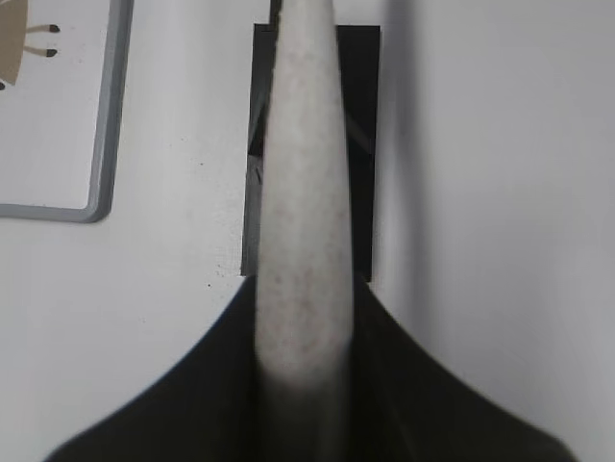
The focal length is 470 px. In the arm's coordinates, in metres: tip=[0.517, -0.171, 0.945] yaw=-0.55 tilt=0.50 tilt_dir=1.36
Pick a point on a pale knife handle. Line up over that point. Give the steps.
Pale knife handle: pixel (302, 192)
Going straight down, the gripper lands at: (304, 312)
Offset right in the picture: about 0.006 m
Offset up in the picture: about 0.027 m
Picture right, in the arm's axes = (cos(yaw), sin(yaw)) = (cos(-0.55), sin(-0.55)) = (0.853, -0.523)
Picture up, in the arm's axes = (-sin(yaw), cos(yaw)) = (0.523, 0.853)
Move = offset right * picture right + offset up * picture up = 0.006 * (0.853, -0.523) + 0.027 * (0.523, 0.853) = (0.019, 0.020) m
Target = tip + move = (0.517, -0.171) + (0.019, 0.020) = (0.536, -0.151) m
Length of the move = sqrt(0.019^2 + 0.020^2) = 0.028 m
Already lined up (within 0.02 m)? 0.028 >= 0.02, so no
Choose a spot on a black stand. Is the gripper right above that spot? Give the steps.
Black stand: pixel (364, 144)
Going straight down, the gripper lands at: (304, 312)
Offset right in the picture: about 0.012 m
Offset up in the picture: about 0.067 m
Picture right, in the arm's axes = (cos(yaw), sin(yaw)) = (cos(-0.55), sin(-0.55)) = (0.853, -0.523)
Picture up, in the arm's axes = (-sin(yaw), cos(yaw)) = (0.523, 0.853)
Move = offset right * picture right + offset up * picture up = 0.012 * (0.853, -0.523) + 0.067 * (0.523, 0.853) = (0.045, 0.051) m
Target = tip + move = (0.517, -0.171) + (0.045, 0.051) = (0.562, -0.120) m
Length of the move = sqrt(0.045^2 + 0.051^2) = 0.068 m
Lined up (within 0.02 m)? 0.068 >= 0.02, so no
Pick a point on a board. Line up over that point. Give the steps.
Board: pixel (59, 144)
Going straight down, the gripper lands at: (304, 312)
Offset right in the picture: about -0.179 m
Offset up in the picture: about 0.076 m
Picture right, in the arm's axes = (cos(yaw), sin(yaw)) = (cos(-0.55), sin(-0.55)) = (0.853, -0.523)
Picture up, in the arm's axes = (-sin(yaw), cos(yaw)) = (0.523, 0.853)
Move = offset right * picture right + offset up * picture up = -0.179 * (0.853, -0.523) + 0.076 * (0.523, 0.853) = (-0.113, 0.158) m
Target = tip + move = (0.517, -0.171) + (-0.113, 0.158) = (0.404, -0.013) m
Length of the move = sqrt((-0.113)^2 + 0.158^2) = 0.194 m
Already lined up (within 0.02 m)? 0.194 >= 0.02, so no
